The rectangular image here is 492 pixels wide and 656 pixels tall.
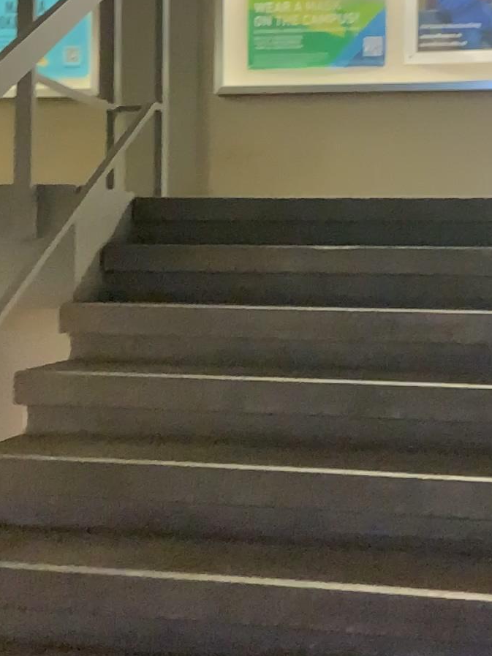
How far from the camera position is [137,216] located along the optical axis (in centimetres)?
396

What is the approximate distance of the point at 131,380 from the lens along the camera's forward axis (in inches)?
124

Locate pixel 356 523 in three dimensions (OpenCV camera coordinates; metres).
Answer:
(0.24, 0.41, 2.54)

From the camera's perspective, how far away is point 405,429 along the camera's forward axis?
2.77 metres

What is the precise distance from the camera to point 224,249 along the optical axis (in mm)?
3589

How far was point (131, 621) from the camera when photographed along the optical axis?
7.85ft

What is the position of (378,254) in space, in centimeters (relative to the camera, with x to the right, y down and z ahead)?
(39, -22, 342)

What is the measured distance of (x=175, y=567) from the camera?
2517 mm

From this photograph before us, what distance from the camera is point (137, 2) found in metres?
3.89

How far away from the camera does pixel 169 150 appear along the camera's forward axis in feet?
13.3

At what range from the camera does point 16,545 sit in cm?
265

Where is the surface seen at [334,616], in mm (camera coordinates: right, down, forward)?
(174, 558, 2331)
